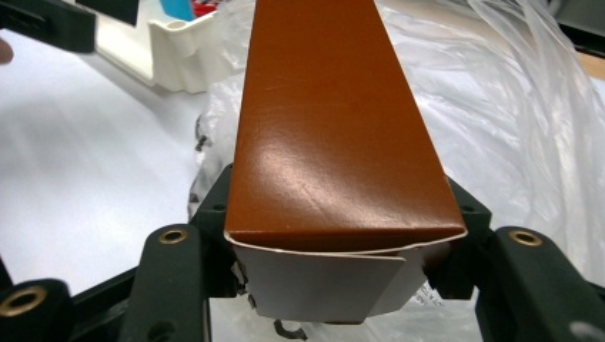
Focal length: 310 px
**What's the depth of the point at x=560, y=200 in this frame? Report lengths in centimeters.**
22.3 centimeters

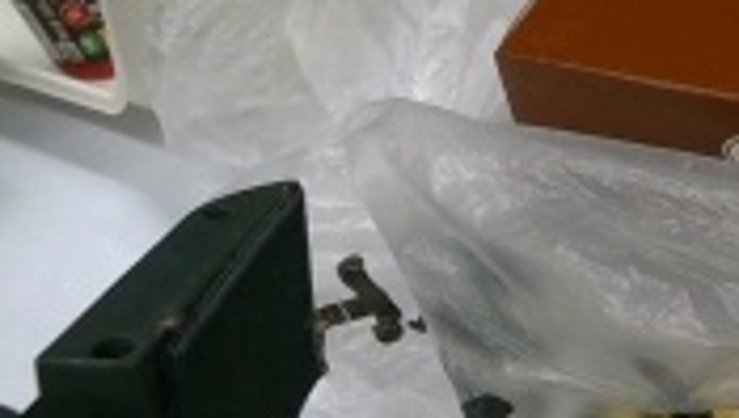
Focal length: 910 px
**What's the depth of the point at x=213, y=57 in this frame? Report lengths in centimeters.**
25.6 centimeters

